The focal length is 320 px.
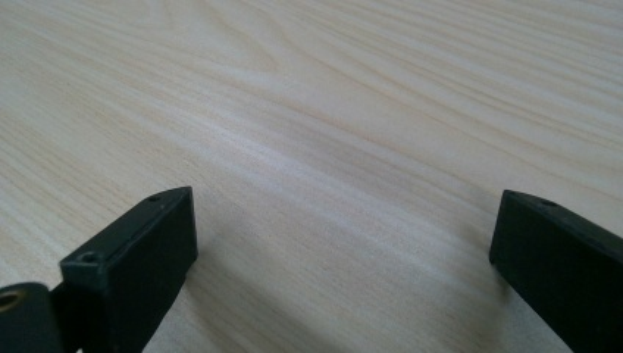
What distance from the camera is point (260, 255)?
0.10 meters

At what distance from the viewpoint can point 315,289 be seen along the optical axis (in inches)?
3.75

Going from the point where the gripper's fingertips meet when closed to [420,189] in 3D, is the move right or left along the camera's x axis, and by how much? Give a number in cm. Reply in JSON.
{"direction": "right", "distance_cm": 2.9}

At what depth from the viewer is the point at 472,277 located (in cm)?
9.7

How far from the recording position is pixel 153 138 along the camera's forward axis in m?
0.12

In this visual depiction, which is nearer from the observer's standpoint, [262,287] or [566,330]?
[566,330]

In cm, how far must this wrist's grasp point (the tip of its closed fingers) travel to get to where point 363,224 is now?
1.5

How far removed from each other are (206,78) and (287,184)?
0.198 feet

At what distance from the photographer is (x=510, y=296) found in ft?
0.31

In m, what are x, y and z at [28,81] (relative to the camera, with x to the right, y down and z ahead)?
(-0.117, -0.039, 0.132)

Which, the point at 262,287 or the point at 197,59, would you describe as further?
the point at 197,59

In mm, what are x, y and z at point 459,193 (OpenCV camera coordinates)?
(51, 6, 109)

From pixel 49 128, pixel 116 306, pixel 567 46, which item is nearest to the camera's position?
pixel 116 306

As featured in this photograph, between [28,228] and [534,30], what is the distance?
21.7cm

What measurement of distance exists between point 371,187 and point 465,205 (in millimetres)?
32

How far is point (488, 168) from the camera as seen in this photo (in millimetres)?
114

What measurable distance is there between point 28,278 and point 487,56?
0.615 ft

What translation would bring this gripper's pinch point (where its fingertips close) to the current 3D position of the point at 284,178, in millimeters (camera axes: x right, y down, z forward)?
(-18, -6, 0)

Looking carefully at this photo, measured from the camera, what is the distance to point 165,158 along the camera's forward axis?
0.12m

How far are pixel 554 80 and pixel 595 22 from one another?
0.05 metres

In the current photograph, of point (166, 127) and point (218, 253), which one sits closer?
point (218, 253)

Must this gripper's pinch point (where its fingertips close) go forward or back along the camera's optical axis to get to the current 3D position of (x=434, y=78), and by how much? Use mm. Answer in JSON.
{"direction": "forward", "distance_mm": 21}

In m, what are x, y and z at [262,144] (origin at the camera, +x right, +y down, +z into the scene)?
(-0.018, -0.012, 0.118)

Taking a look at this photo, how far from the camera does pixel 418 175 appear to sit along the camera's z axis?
11.3 centimetres

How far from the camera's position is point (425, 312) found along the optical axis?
92 millimetres

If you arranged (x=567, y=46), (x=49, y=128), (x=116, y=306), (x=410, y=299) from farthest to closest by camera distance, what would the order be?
(x=567, y=46) > (x=49, y=128) > (x=410, y=299) > (x=116, y=306)

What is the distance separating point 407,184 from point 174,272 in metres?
0.08
